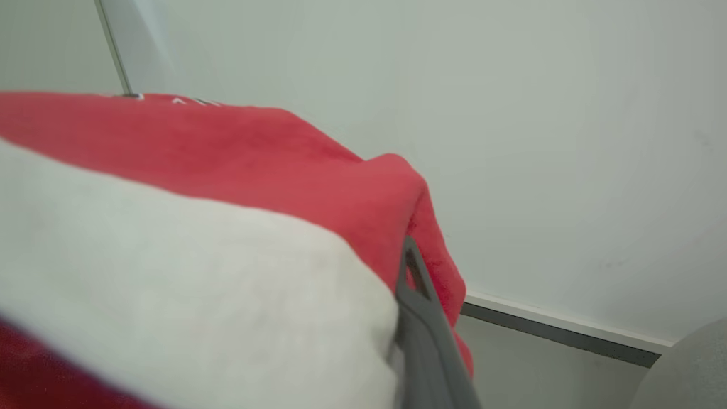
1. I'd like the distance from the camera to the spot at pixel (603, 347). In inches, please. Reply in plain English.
I'd say 23.7 inches.
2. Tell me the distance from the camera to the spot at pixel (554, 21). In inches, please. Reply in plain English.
Maybe 17.8 inches.
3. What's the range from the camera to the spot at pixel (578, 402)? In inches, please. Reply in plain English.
The spot at pixel (578, 402) sits about 20.7 inches away.
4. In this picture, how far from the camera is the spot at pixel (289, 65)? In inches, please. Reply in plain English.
Somewhere near 27.9 inches.
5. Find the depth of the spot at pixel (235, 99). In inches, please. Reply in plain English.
Estimated at 32.7 inches.
